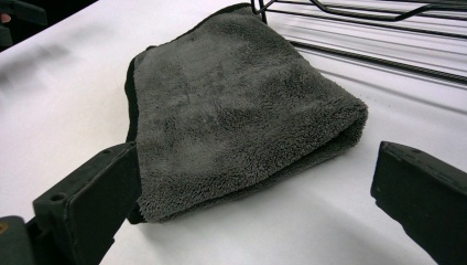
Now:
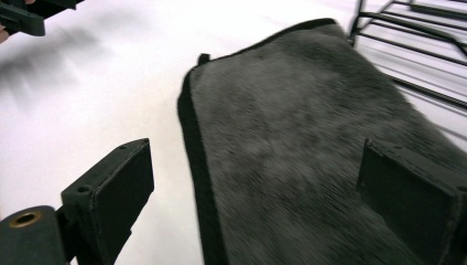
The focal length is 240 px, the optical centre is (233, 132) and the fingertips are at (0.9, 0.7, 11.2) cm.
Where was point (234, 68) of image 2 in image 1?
[170, 50]
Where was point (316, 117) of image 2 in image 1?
[226, 73]
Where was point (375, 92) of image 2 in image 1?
[272, 49]
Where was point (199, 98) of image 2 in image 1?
[139, 74]
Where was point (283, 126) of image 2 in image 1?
[200, 83]
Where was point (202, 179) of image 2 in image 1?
[133, 128]
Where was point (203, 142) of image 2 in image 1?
[137, 104]
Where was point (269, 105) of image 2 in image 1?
[191, 71]
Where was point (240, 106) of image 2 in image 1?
[169, 75]
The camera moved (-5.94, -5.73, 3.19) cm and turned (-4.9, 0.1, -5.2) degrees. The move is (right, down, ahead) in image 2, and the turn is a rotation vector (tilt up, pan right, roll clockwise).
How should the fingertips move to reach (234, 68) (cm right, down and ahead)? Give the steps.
Match in image 1: (170, 50)
Lens distortion: small
Corrected for the turn = (170, 50) rotated by (4.9, -0.1, 5.2) degrees = (176, 21)
Disparity in x = 176 - 234 = -58 px
Pixels from centre = 176 - 233 = -57 px
Depth = (focal length * move right - pixels from centre * move ahead) / disparity = (240 * (-5.94) - (-57) * 3.19) / (-58) = (-1425.6 - (-181.83)) / (-58) = -1243.77 / (-58) = 21.4 cm
Right of the camera = (x - centre x) * depth / focal length = (234 - 233) * 21.4 / 240 = 0.1 cm
Down from the camera = (y - centre y) * depth / focal length = (68 - 132) * 21.4 / 240 = -5.7 cm
From the fingertips = (right, down, depth) - fingertips = (0.1, -5.7, 21.4) - (0.9, 0.7, 11.2) = (-0.8, -6.4, 10.2) cm
Is that point where the fingertips would close? no
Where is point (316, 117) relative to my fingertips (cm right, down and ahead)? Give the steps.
Match in image 1: (226, 73)
Lens distortion: small
Corrected for the turn = (226, 73) rotated by (4.9, -0.1, 5.2) degrees = (232, 50)
Disparity in x = 232 - 316 = -84 px
Pixels from centre = 232 - 233 = -1 px
Depth = (focal length * move right - pixels from centre * move ahead) / disparity = (240 * (-5.94) - (-1) * 3.19) / (-84) = (-1425.6 - (-3.19)) / (-84) = -1422.41 / (-84) = 16.9 cm
Right of the camera = (x - centre x) * depth / focal length = (316 - 233) * 16.9 / 240 = 5.8 cm
Down from the camera = (y - centre y) * depth / focal length = (117 - 132) * 16.9 / 240 = -1.1 cm
From the fingertips = (right, down, depth) - fingertips = (5.8, -1.1, 16.9) - (0.9, 0.7, 11.2) = (4.9, -1.8, 5.7) cm
Is that point where the fingertips would close? no
